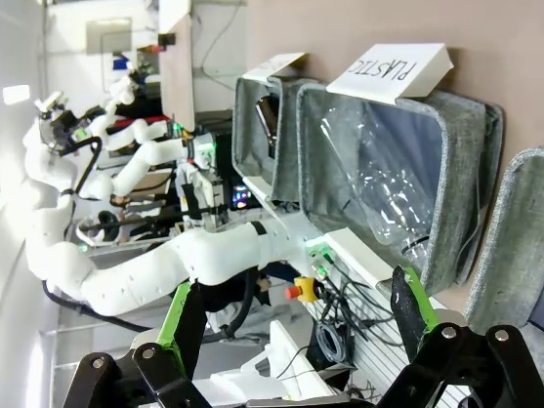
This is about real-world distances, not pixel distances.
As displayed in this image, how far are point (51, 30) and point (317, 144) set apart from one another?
5613 mm

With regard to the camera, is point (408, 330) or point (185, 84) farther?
point (185, 84)

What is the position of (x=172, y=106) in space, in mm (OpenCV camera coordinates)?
(-627, -607, 2122)

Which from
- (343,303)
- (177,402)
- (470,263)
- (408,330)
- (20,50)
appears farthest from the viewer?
(20,50)

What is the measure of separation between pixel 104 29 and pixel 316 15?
5.231 meters

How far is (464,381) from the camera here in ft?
0.288

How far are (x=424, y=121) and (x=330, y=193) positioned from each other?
8.76 inches

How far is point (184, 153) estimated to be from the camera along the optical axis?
82.14 inches

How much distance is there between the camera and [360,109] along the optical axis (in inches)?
19.58

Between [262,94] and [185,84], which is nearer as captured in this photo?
[262,94]

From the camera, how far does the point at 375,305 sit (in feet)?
2.627

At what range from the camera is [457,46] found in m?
0.340

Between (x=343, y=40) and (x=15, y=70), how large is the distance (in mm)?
4316

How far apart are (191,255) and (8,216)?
3.039 meters

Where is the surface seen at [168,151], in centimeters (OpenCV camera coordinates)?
(-59.7, -29.9, 197.9)

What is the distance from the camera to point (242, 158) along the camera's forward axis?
87.3 centimetres

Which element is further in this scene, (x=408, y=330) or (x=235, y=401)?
(x=235, y=401)

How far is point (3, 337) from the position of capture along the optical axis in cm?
216.0

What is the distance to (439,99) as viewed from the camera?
1.100 ft

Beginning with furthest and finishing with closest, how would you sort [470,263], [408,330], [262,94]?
1. [262,94]
2. [470,263]
3. [408,330]

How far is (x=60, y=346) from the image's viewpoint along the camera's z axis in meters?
3.132

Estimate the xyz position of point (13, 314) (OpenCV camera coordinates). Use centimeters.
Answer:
(-231.5, 98.8, 247.0)

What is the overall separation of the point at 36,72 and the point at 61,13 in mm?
1058
